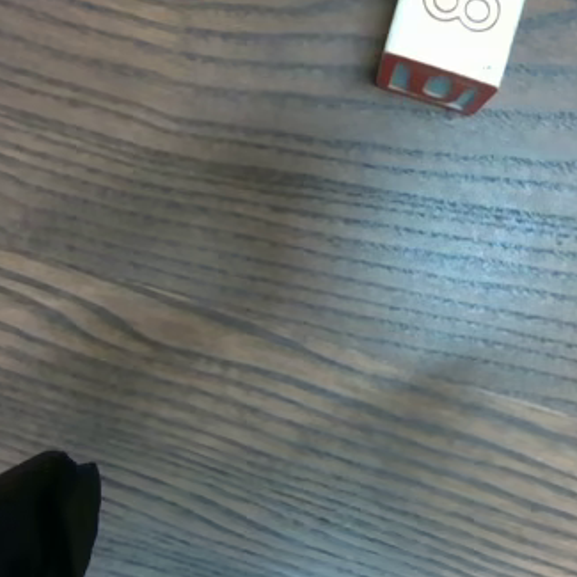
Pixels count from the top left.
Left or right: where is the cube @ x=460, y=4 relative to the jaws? right
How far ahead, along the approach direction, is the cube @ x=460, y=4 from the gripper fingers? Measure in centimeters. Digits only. 8.4
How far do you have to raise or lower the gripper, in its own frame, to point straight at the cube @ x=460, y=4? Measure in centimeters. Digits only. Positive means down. -7.2
